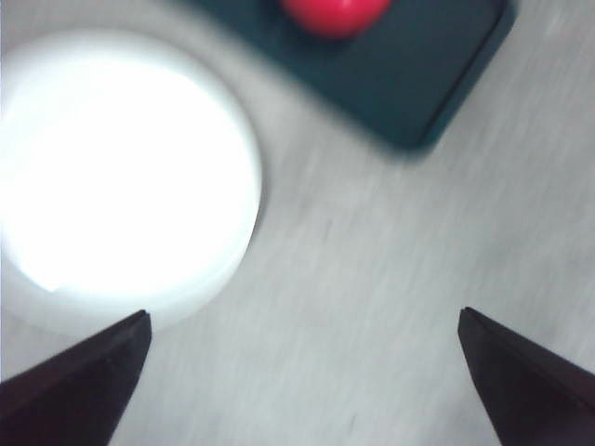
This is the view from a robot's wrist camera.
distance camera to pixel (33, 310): 28.3 cm
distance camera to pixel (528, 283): 36.6 cm
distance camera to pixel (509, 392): 9.7 cm
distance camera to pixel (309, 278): 32.3 cm
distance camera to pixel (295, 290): 32.1 cm
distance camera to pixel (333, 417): 34.1 cm
